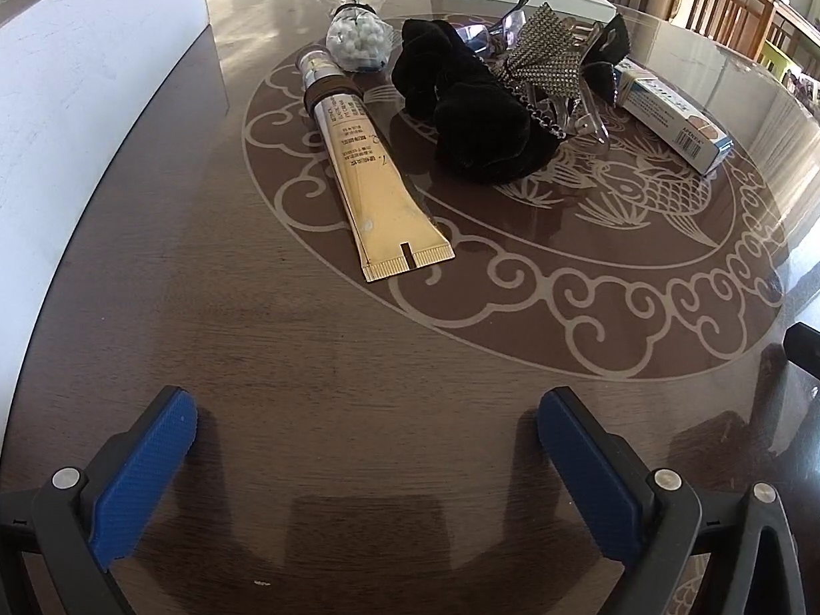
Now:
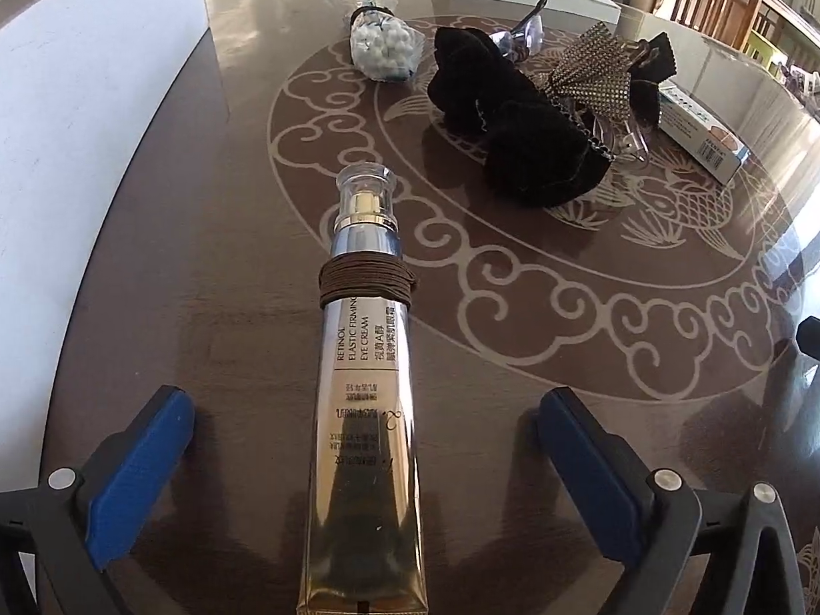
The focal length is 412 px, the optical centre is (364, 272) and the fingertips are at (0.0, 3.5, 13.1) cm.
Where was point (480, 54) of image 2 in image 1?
[439, 41]
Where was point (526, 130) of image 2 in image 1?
[467, 107]
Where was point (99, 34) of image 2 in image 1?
[94, 26]
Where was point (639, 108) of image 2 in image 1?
[599, 91]
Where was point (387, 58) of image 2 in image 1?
[360, 50]
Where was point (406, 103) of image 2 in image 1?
[376, 92]
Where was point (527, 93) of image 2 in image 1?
[478, 76]
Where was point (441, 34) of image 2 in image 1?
[407, 25]
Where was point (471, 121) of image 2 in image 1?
[428, 105]
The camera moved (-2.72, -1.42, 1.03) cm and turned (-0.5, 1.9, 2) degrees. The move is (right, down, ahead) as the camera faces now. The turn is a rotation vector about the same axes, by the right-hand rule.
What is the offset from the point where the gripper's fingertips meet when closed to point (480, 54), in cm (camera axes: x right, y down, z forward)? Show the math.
In image 1: (439, 41)
Lens distortion: too large to triangulate
Depth ≈ 16.7 cm
Right of the camera ≈ 5.4 cm
Down from the camera ≈ -10.1 cm
Offset = (right, down, depth) − fingertips = (5.4, -10.1, 16.7) − (0.0, 3.5, 13.1) = (5.4, -13.6, 3.6) cm
Is that point where the fingertips would close? no
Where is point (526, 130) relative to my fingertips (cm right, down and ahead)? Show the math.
In image 1: (467, 107)
Lens distortion: too large to triangulate
Depth ≈ 14.5 cm
Right of the camera ≈ 6.3 cm
Down from the camera ≈ -5.5 cm
Offset = (right, down, depth) − fingertips = (6.3, -5.5, 14.5) − (0.0, 3.5, 13.1) = (6.3, -9.0, 1.4) cm
Is that point where the fingertips would close? no
